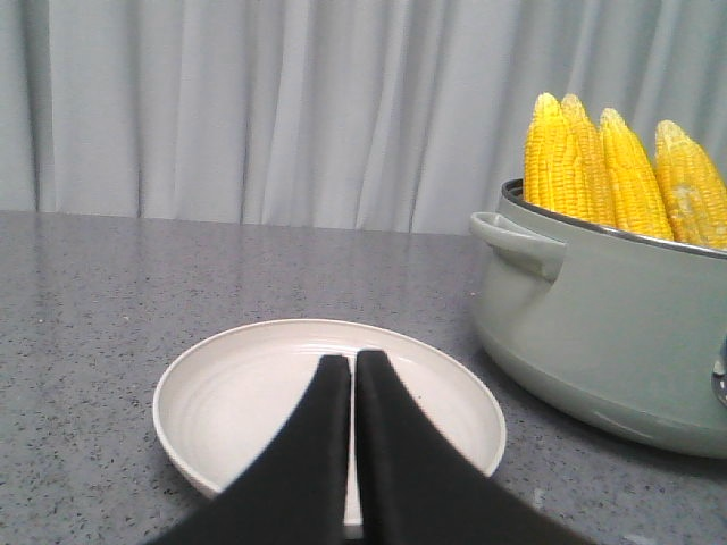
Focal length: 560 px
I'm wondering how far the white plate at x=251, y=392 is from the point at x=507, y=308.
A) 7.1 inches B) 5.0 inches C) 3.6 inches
A)
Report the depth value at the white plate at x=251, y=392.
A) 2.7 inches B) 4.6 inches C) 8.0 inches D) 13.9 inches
D)
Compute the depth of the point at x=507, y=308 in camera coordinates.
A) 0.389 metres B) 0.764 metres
A)
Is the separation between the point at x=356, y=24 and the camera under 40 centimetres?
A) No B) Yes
A)
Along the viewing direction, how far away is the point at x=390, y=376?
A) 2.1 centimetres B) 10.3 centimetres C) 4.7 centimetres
B)
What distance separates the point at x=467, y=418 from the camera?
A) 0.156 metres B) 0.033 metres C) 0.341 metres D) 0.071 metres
C)
